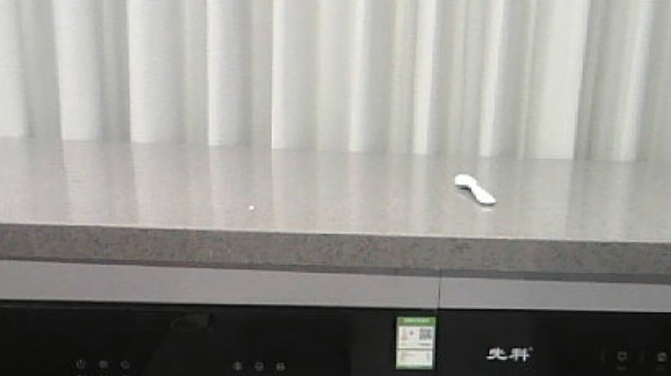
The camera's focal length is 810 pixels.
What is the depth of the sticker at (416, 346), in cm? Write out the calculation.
True size ≈ 6.3 cm
Edge pixels: (416, 316), (416, 368)
Apparent size = 368 - 316 = 52 px
Distance = focal length × true size / apparent size = 810 × 6.3 / 52 = 98.1 cm
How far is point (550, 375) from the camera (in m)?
0.963
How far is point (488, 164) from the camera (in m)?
1.406
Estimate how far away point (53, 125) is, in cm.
150.0
